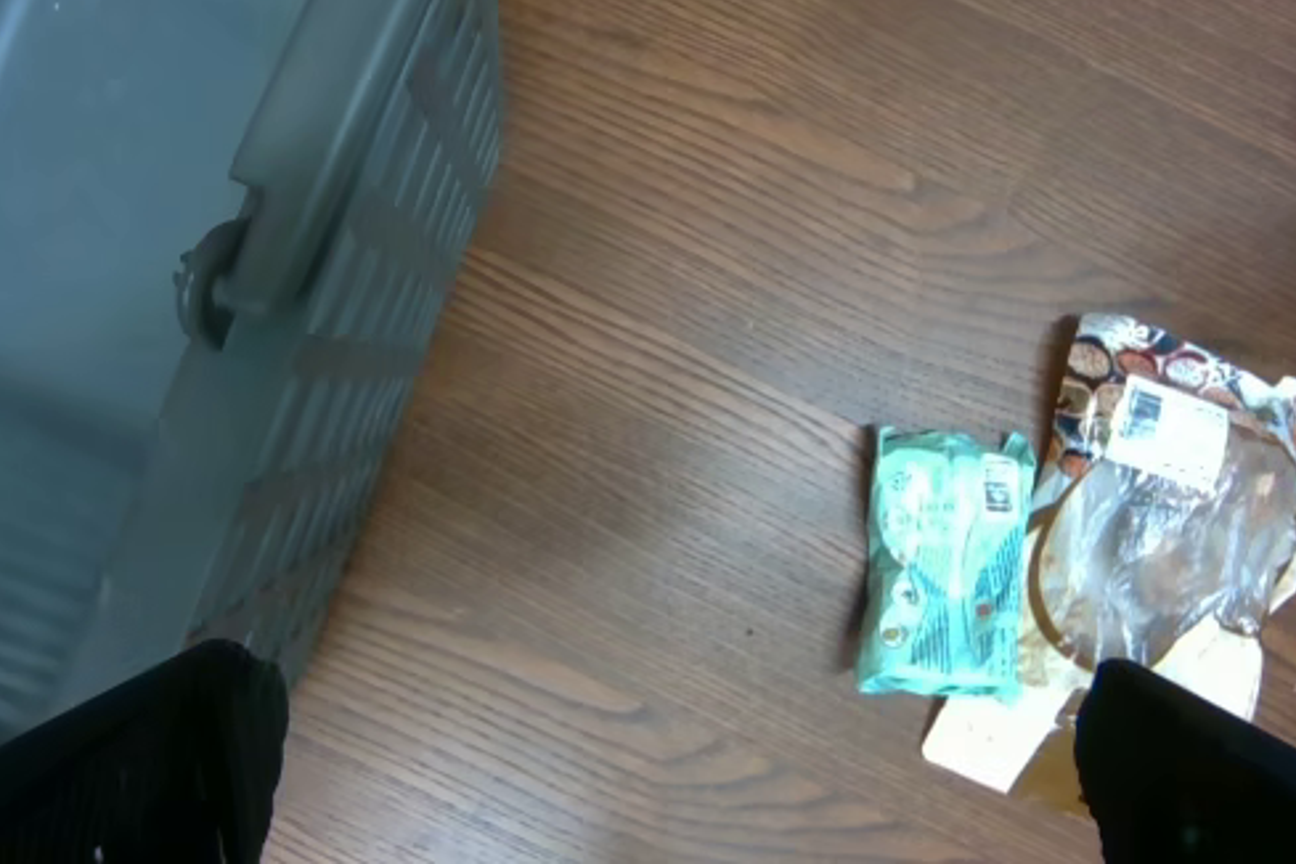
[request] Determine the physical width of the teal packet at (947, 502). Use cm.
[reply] 7.0
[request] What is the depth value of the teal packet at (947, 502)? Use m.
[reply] 0.389
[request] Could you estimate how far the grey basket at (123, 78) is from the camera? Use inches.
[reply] 15.0
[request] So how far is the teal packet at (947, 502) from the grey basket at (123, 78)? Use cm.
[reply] 41.6
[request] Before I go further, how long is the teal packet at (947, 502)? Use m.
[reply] 0.117
